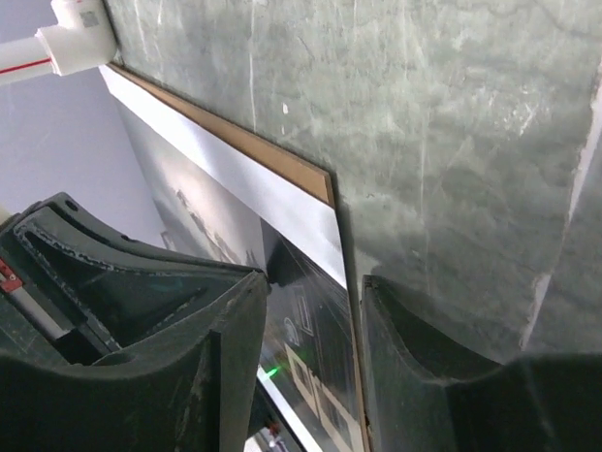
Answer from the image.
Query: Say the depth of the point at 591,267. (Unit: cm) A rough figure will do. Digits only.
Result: 7
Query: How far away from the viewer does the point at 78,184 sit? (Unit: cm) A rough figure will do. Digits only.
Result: 55
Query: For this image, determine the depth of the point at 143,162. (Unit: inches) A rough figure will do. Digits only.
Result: 18
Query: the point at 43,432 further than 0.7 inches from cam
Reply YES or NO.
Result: YES
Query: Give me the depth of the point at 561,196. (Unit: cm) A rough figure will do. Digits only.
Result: 7
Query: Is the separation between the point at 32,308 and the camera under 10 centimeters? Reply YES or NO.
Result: NO
